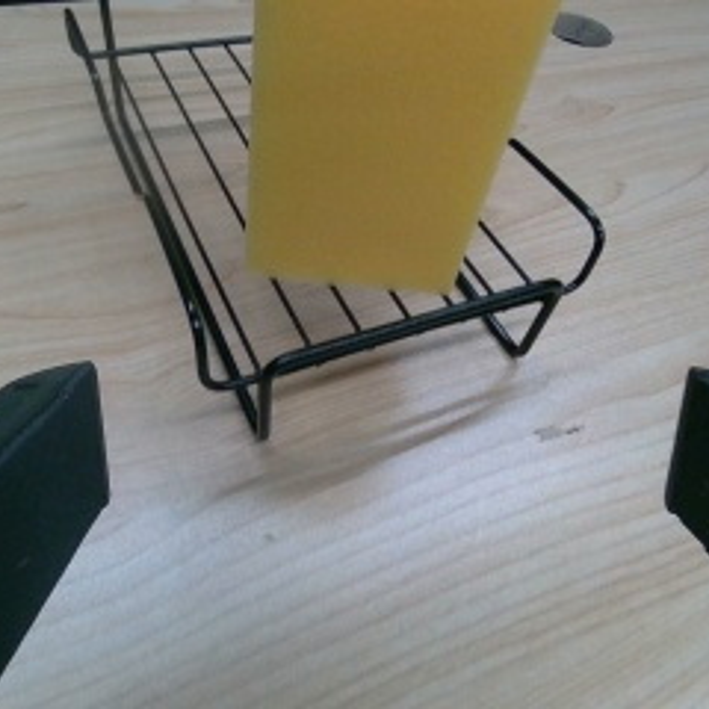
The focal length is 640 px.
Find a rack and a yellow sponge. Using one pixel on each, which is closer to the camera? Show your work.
Rack: at (273, 326), depth ≈ 24.5 cm
Yellow sponge: at (394, 78), depth ≈ 15.9 cm
Depths: 15.9 < 24.5
Closer to the camera: yellow sponge
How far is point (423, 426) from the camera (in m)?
0.227
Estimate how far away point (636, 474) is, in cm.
22.5
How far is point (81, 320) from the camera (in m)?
0.235
